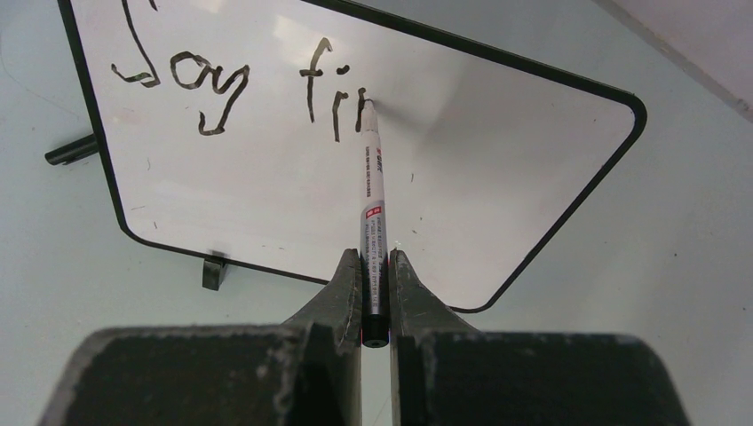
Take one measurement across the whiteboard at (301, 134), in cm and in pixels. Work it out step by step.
Actual span ≈ 29.9 cm
Endpoints: (84, 90), (586, 194)
Span in the image = sqrt((586 - 84)^2 + (194 - 90)^2) = 513 px
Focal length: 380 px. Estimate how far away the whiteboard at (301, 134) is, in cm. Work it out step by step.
Distance from the camera = focal length * actual span / span in the image = 380 * 29.9 / 513 = 22.1 cm
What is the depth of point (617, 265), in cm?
37.8
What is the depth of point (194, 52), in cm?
19.3
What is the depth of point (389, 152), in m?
0.222
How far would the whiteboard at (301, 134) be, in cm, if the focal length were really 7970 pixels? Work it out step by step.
Distance from the camera = focal length * actual span / span in the image = 7970 * 29.9 / 513 = 464.5 cm
